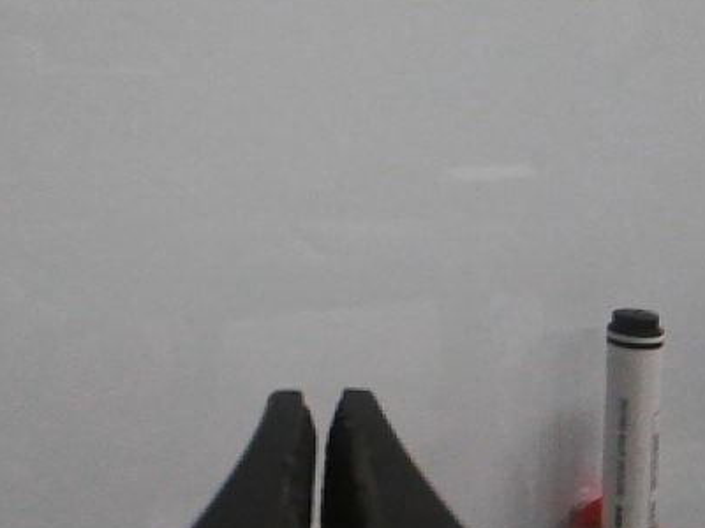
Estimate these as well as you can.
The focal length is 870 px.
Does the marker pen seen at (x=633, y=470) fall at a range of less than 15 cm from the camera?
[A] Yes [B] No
B
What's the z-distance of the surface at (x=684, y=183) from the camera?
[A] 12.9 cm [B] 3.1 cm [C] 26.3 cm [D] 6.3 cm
C
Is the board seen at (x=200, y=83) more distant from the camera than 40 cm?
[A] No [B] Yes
A
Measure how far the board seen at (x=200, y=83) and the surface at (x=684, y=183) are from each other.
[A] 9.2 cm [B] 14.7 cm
B
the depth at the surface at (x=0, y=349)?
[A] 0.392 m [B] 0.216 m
B
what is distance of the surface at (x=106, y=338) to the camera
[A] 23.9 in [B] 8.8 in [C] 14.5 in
B
